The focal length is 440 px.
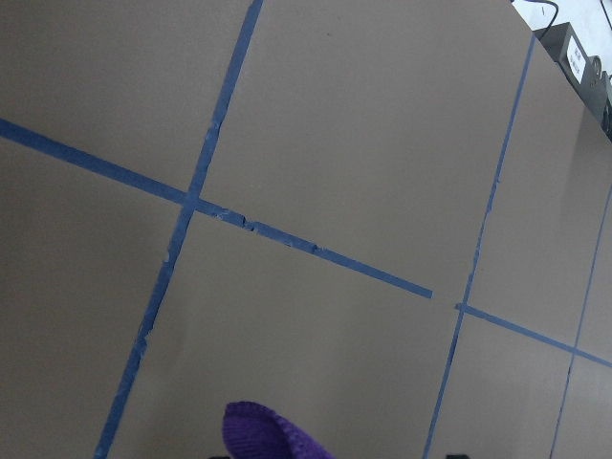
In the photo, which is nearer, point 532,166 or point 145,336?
point 145,336

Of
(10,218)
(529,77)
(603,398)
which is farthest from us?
(603,398)

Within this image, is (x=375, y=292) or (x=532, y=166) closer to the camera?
(x=375, y=292)

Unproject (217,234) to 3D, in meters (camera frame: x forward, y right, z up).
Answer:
(0.346, -0.069, -0.002)

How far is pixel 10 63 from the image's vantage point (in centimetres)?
25.5

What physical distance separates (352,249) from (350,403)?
0.16m

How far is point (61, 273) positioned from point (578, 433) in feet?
3.22

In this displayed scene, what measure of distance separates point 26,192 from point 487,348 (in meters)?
0.58

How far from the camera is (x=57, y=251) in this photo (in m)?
0.28

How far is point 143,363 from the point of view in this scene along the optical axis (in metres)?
0.32

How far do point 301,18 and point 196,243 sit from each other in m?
0.21

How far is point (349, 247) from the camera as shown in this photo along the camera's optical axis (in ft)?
1.43

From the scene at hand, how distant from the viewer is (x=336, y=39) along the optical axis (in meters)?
0.40

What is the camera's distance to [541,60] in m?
0.65

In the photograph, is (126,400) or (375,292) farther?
(375,292)

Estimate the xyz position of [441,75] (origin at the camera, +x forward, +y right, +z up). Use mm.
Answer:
(501, 152, 177)

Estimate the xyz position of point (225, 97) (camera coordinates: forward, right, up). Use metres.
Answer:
(0.340, -0.062, 0.103)

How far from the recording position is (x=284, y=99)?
37.4 cm

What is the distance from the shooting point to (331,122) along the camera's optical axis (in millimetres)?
408

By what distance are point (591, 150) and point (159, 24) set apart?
2.538ft

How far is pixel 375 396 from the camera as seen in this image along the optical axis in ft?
1.57

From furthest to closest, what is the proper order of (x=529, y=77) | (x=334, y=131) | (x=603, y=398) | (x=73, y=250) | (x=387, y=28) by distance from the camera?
(x=603, y=398) > (x=529, y=77) > (x=387, y=28) > (x=334, y=131) > (x=73, y=250)

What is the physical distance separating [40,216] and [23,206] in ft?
0.04
